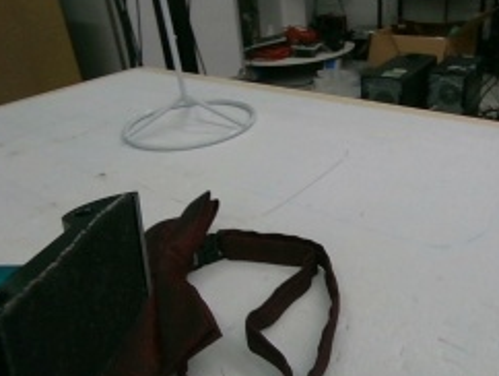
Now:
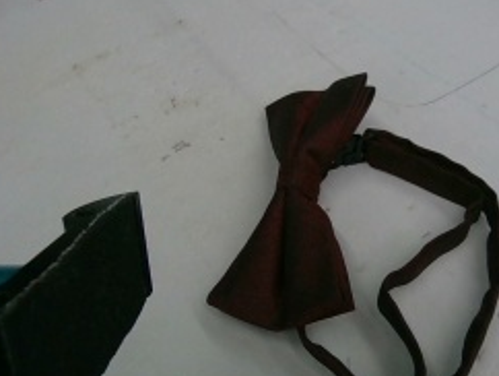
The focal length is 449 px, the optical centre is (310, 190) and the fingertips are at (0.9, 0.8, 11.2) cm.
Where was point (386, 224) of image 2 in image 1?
[246, 291]
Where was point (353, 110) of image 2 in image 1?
[203, 216]
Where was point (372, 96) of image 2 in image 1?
[217, 206]
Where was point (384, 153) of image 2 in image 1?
[236, 245]
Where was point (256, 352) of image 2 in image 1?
out of view
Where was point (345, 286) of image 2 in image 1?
[211, 321]
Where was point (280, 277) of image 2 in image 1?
[158, 338]
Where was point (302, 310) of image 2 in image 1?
[178, 348]
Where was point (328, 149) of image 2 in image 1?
[188, 245]
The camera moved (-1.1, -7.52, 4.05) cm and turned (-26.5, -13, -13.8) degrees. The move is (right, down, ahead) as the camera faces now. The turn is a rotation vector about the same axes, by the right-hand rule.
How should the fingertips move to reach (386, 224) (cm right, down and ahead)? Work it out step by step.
In image 1: (246, 291)
Lens distortion: small
Corrected for the turn = (246, 291) rotated by (26.5, 13, 13.8) degrees = (352, 75)
Shift in y = 75 - 224 = -149 px
Pixels from centre = 75 - 190 = -115 px
Depth = (focal length × move down - pixels from centre × move ahead) / shift = (449 × (-7.52) - (-115) × 4.05) / (-149) = (-3376.48 - (-465.75)) / (-149) = -2910.73 / (-149) = 19.5 cm
Right of the camera = (x - centre x) × depth / focal length = (386 - 310) × 19.5 / 449 = 3.3 cm
Down from the camera = (y - centre y) × depth / focal length = (224 - 190) × 19.5 / 449 = 1.5 cm
From the fingertips = (right, down, depth) - fingertips = (3.3, 1.5, 19.5) - (0.9, 0.8, 11.2) = (2.4, 0.7, 8.3) cm
If I closed now, would that point be between the fingertips? no
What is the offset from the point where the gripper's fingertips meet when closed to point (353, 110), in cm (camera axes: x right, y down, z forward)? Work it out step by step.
In image 1: (203, 216)
Lens distortion: small
Corrected for the turn = (203, 216) rotated by (26.5, 13, 13.8) degrees = (326, -15)
Shift in y = -15 - 110 = -125 px
Pixels from centre = -15 - 190 = -205 px
Depth = (focal length × move down - pixels from centre × move ahead) / shift = (449 × (-7.52) - (-205) × 4.05) / (-125) = (-3376.48 - (-830.25)) / (-125) = -2546.23 / (-125) = 20.4 cm
Right of the camera = (x - centre x) × depth / focal length = (353 - 310) × 20.4 / 449 = 2.0 cm
Down from the camera = (y - centre y) × depth / focal length = (110 - 190) × 20.4 / 449 = -3.6 cm
From the fingertips = (right, down, depth) - fingertips = (2.0, -3.6, 20.4) - (0.9, 0.8, 11.2) = (1.1, -4.4, 9.2) cm
If I closed now, would that point be between the fingertips? no
